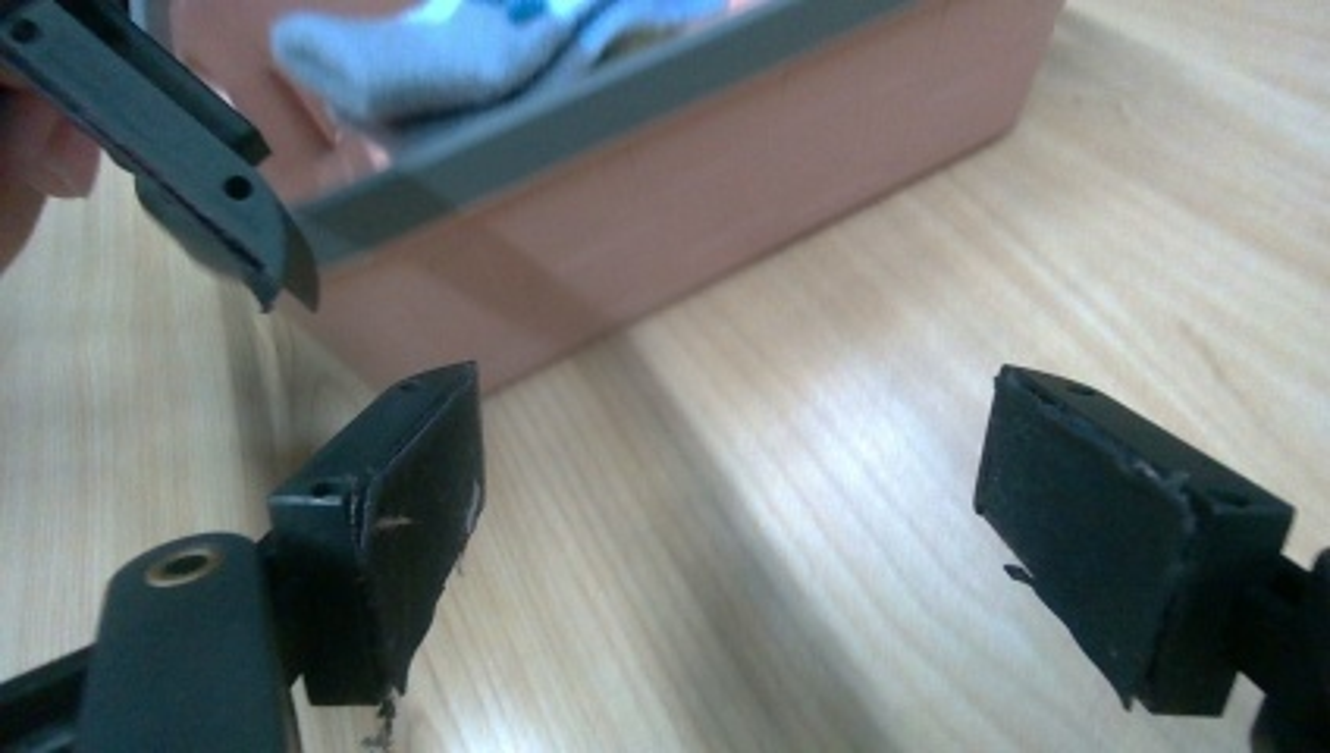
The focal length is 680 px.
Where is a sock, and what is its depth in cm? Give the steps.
Pixel: (440, 58)
Endpoints: (288, 72), (566, 46)
Apparent size = √((566 - 288)² + (72 - 46)²) = 279 px
Real size ≈ 8.2 cm
Distance = focal length × real size / apparent size = 680 × 8.2 / 279 = 20.0 cm
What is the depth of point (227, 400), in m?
0.23
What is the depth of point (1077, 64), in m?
0.25
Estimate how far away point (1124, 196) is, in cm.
21.5
